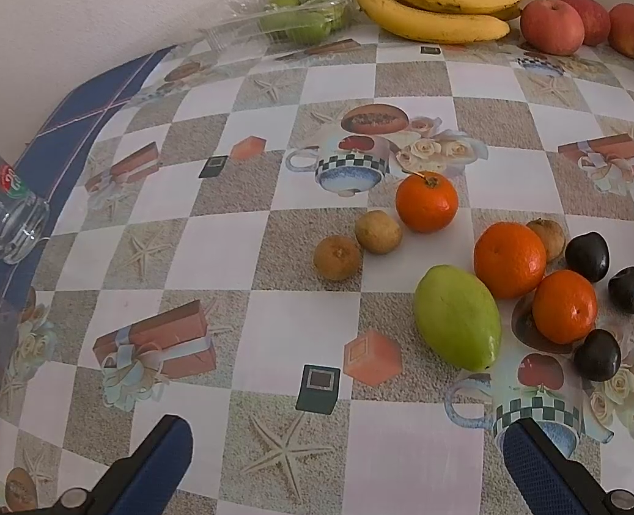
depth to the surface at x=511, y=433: 9.0 cm.
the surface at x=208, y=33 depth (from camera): 38.3 cm.
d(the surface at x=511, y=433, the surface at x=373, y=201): 17.7 cm.
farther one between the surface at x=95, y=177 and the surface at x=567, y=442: The surface at x=95, y=177.
